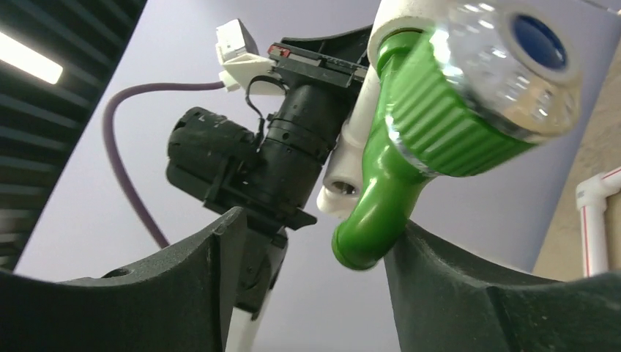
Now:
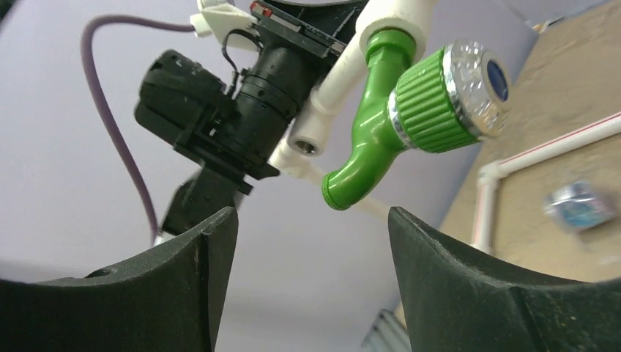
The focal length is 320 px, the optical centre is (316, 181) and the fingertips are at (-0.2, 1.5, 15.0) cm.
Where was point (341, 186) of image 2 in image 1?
[350, 238]
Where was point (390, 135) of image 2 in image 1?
[399, 161]
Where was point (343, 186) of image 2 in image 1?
[353, 238]
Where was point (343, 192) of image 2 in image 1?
[355, 245]
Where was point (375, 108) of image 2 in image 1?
[380, 130]
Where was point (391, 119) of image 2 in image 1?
[394, 139]
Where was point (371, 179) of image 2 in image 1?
[391, 224]
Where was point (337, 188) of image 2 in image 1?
[346, 241]
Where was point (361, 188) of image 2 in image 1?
[380, 237]
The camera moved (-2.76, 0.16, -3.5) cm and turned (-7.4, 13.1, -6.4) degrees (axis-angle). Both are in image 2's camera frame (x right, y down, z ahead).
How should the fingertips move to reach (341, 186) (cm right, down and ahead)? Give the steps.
Match in image 1: (350, 238)
Lens distortion: small
Corrected for the turn = (350, 238) rotated by (7.4, -13.1, 6.4) degrees = (272, 195)
Parallax in x = 272 - 341 = -69 px
Pixels from centre = 272 - 316 = -44 px
Depth = (focal length * move right - pixels from centre * move ahead) / parallax = (320 * (-2.76) - (-44) * (-3.5)) / (-69) = (-883.2 - 154) / (-69) = -1037.2 / (-69) = 15.0 cm
Right of the camera = (x - centre x) * depth / focal length = (341 - 316) * 15.0 / 320 = 1.2 cm
Down from the camera = (y - centre y) * depth / focal length = (186 - 181) * 15.0 / 320 = 0.2 cm
Offset = (right, down, depth) - fingertips = (1.2, 0.2, 15.0) - (-0.2, 1.5, 15.0) = (1.4, -1.3, 0.0) cm
If I closed now, would that point be between the fingertips? maybe
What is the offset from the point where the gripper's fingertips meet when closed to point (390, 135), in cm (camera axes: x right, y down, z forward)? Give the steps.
Match in image 1: (399, 161)
Lens distortion: small
Corrected for the turn = (399, 161) rotated by (7.4, -13.1, 6.4) degrees = (329, 125)
Parallax in x = 329 - 390 = -61 px
Pixels from centre = 329 - 316 = 13 px
Depth = (focal length * move right - pixels from centre * move ahead) / parallax = (320 * (-2.76) - 13 * (-3.5)) / (-61) = (-883.2 - (-45.5)) / (-61) = -837.7 / (-61) = 13.7 cm
Right of the camera = (x - centre x) * depth / focal length = (390 - 316) * 13.7 / 320 = 3.2 cm
Down from the camera = (y - centre y) * depth / focal length = (135 - 181) * 13.7 / 320 = -2.0 cm
Offset = (right, down, depth) - fingertips = (3.2, -2.0, 13.7) - (-0.2, 1.5, 15.0) = (3.4, -3.5, -1.3) cm
If I closed now, would that point be between the fingertips? no
